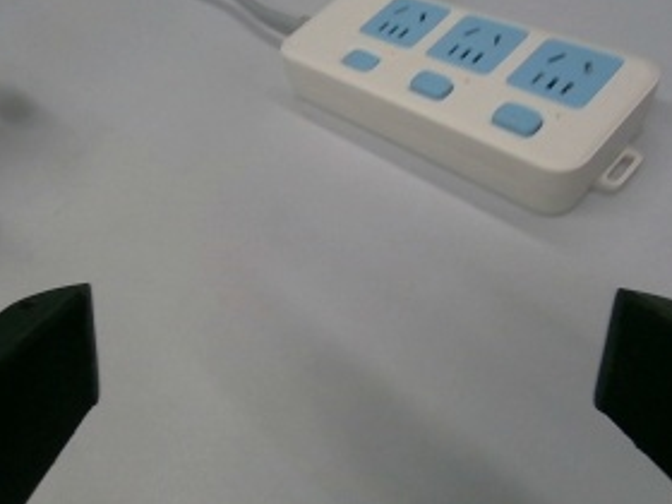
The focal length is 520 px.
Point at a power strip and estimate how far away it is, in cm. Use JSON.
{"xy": [510, 99], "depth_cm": 21.4}
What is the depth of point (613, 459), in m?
0.160
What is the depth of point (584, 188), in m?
0.204
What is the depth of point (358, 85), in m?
0.245
